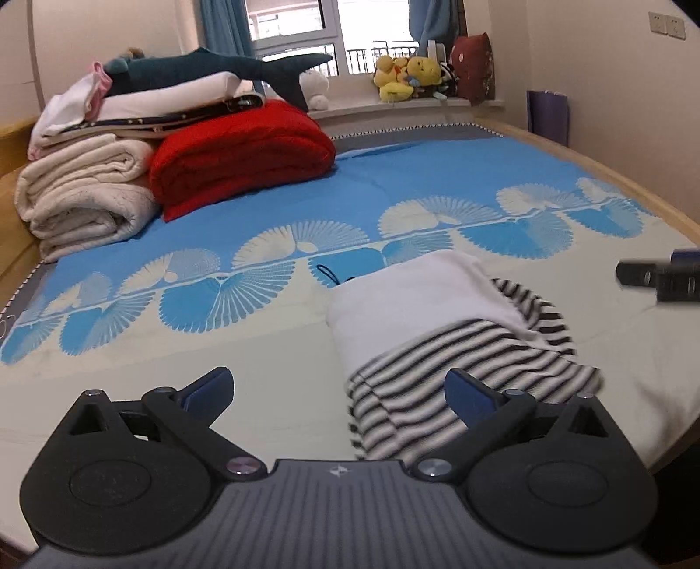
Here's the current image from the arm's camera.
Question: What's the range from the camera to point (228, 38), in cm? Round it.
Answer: About 139 cm.

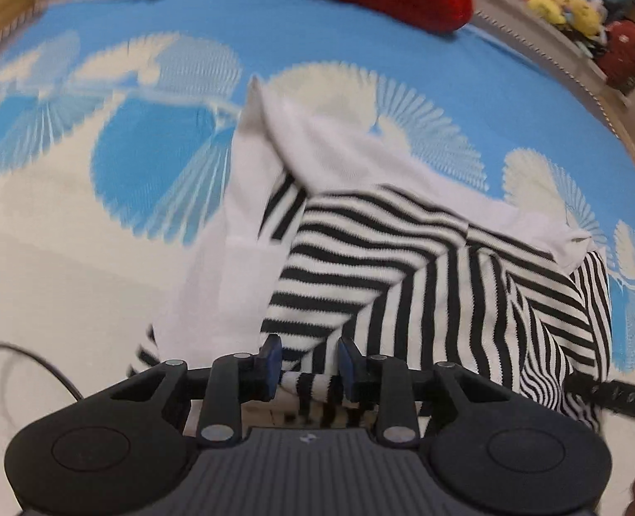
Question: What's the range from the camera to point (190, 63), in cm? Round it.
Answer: About 31 cm.

